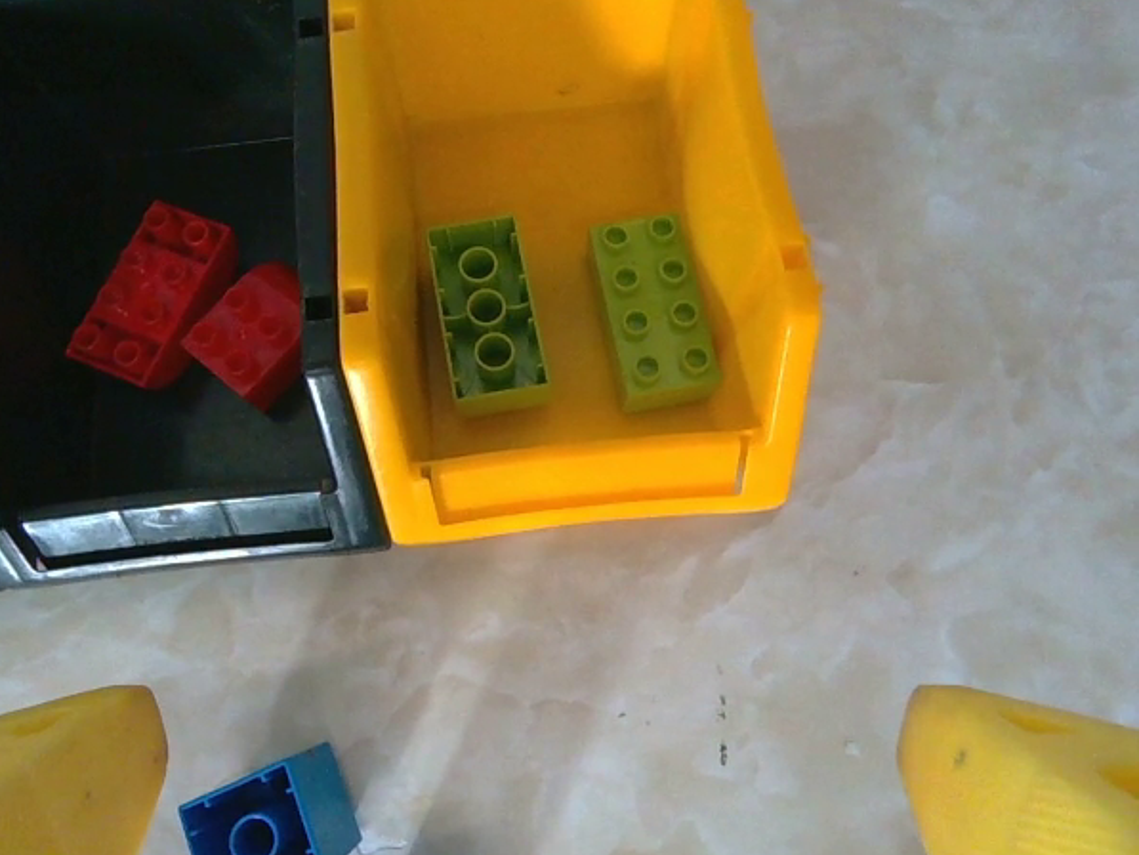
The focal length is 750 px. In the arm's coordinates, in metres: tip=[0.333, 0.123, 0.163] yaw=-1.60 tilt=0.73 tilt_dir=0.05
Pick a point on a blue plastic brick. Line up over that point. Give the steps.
Blue plastic brick: pixel (271, 833)
Spot straight below the gripper: (560, 681)
Error right in the image ~ -0.079 m
Error up in the image ~ -0.039 m
Image right, in the arm's axes = (cos(yaw), sin(yaw)) = (cos(-1.60), sin(-1.60)) = (-0.029, -1.000)
Image up, in the arm's axes = (-sin(yaw), cos(yaw)) = (1.000, -0.029)
Move = error right * image right + error up * image up = -0.079 * (-0.029, -1.000) + (-0.039) * (1.000, -0.029) = (-0.037, 0.080) m
New position = tip + move = (0.333, 0.123) + (-0.037, 0.080) = (0.296, 0.203) m
Length of the move = sqrt((-0.037)**2 + 0.080**2) = 0.088 m
Lined up to begin with (within 0.02 m)? 0.088 >= 0.02, so no
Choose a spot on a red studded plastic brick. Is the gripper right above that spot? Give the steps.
Red studded plastic brick: pixel (174, 270)
Spot straight below the gripper: (560, 681)
Error right in the image ~ -0.132 m
Error up in the image ~ 0.136 m
Image right, in the arm's axes = (cos(yaw), sin(yaw)) = (cos(-1.60), sin(-1.60)) = (-0.029, -1.000)
Image up, in the arm's axes = (-sin(yaw), cos(yaw)) = (1.000, -0.029)
Move = error right * image right + error up * image up = -0.132 * (-0.029, -1.000) + 0.136 * (1.000, -0.029) = (0.140, 0.128) m
New position = tip + move = (0.333, 0.123) + (0.140, 0.128) = (0.473, 0.251) m
Length of the move = sqrt(0.140**2 + 0.128**2) = 0.190 m
Lined up (within 0.02 m)? 0.190 >= 0.02, so no
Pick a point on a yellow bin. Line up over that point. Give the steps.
Yellow bin: pixel (569, 104)
Spot straight below the gripper: (560, 681)
Error right in the image ~ 0.006 m
Error up in the image ~ 0.214 m
Image right, in the arm's axes = (cos(yaw), sin(yaw)) = (cos(-1.60), sin(-1.60)) = (-0.029, -1.000)
Image up, in the arm's axes = (-sin(yaw), cos(yaw)) = (1.000, -0.029)
Move = error right * image right + error up * image up = 0.006 * (-0.029, -1.000) + 0.214 * (1.000, -0.029) = (0.214, -0.012) m
New position = tip + move = (0.333, 0.123) + (0.214, -0.012) = (0.547, 0.111) m
Length of the move = sqrt(0.214**2 + (-0.012)**2) = 0.214 m
Lined up to begin with (within 0.02 m)? 0.214 >= 0.02, so no
